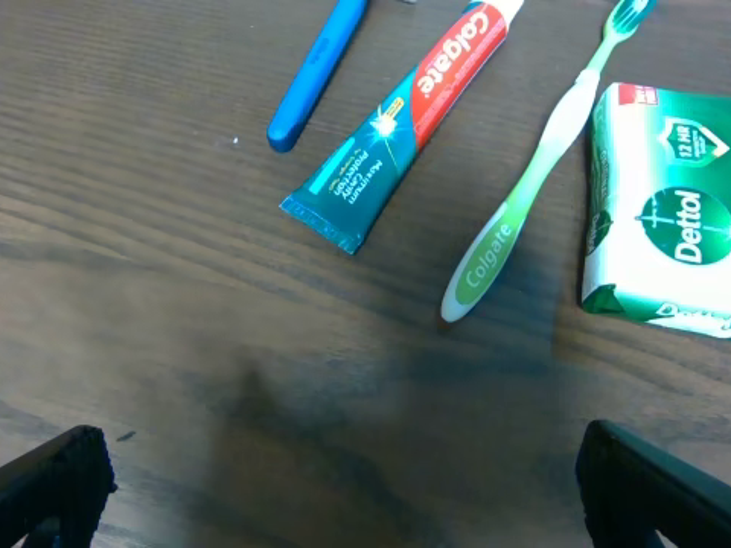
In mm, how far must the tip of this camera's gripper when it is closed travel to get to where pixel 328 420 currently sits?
70

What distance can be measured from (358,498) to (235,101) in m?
0.17

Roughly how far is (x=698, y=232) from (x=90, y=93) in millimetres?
247

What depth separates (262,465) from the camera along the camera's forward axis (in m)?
0.16

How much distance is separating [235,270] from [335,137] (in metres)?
0.07

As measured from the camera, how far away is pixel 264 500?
0.503 ft

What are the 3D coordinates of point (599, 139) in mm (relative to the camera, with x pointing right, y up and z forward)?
(86, 50, 190)

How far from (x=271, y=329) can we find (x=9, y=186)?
13.2 centimetres

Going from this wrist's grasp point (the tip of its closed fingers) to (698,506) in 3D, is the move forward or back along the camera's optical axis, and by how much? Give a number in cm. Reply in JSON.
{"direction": "back", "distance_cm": 2.7}

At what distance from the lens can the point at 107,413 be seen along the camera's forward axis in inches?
6.40

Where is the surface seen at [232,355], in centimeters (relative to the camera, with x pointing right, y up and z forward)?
(-4.7, -2.9, 17.1)

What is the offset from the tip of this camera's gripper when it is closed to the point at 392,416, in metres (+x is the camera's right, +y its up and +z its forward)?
(0.016, -0.013, 0.069)

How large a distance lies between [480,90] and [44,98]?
198 mm

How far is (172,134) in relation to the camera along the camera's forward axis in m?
0.21

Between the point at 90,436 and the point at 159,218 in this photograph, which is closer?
the point at 90,436

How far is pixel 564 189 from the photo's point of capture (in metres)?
0.20

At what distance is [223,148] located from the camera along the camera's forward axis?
206mm

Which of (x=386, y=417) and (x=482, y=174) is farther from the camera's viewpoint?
(x=482, y=174)

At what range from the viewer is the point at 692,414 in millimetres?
166

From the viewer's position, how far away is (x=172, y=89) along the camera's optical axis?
0.22 meters

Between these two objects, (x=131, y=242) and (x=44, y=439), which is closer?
(x=44, y=439)

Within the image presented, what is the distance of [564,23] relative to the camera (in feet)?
0.78

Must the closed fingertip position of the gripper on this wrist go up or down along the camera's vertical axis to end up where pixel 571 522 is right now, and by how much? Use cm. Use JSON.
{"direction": "down", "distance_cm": 4.2}

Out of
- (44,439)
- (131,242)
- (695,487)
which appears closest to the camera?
(695,487)

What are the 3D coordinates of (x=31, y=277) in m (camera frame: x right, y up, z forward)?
(-0.130, -0.001, 0.182)

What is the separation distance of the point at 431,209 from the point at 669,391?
0.10 meters

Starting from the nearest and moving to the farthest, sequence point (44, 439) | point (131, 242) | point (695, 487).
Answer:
point (695, 487) → point (44, 439) → point (131, 242)
